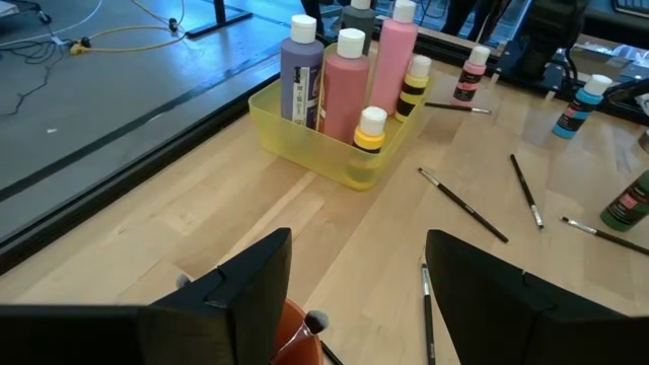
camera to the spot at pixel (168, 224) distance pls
34.4 centimetres
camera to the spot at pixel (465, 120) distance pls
55.0 centimetres
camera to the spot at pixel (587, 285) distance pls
34.1 centimetres
